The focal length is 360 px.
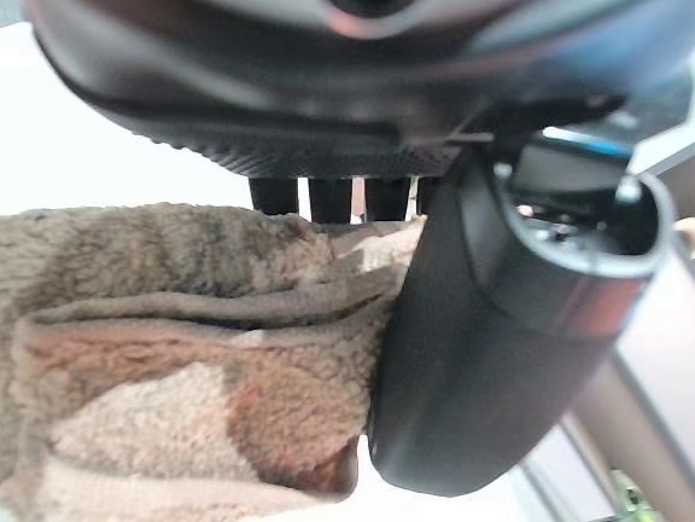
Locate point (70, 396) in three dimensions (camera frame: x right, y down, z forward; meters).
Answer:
(-0.060, 0.030, 0.081)

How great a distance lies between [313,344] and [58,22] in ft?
0.209

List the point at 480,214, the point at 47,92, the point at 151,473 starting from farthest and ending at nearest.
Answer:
1. the point at 47,92
2. the point at 151,473
3. the point at 480,214

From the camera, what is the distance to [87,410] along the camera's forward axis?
8.1 centimetres

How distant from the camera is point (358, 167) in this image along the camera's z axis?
3.04 inches

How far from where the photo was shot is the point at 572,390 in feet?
0.184

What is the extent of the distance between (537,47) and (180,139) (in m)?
0.057

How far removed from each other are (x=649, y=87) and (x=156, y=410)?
0.107 m

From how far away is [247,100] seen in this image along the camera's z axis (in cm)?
5.6

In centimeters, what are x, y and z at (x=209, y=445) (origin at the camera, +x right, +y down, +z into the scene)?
(-3.1, 4.1, 8.2)

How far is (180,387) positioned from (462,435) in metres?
0.060

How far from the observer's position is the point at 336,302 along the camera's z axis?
79mm

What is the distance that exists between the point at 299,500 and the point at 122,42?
0.094m

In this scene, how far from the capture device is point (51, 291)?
0.268ft

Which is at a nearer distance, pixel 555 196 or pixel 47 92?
pixel 555 196

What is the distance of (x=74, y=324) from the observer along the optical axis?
0.079m

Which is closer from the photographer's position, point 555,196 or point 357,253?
point 555,196

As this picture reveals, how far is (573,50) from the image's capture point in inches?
1.81

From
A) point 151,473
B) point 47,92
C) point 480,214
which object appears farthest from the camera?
point 47,92

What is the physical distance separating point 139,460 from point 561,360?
87mm

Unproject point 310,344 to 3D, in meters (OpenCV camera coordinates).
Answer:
(-0.008, 0.018, 0.076)

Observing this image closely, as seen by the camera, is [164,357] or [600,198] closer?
[600,198]

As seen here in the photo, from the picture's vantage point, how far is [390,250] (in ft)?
0.295
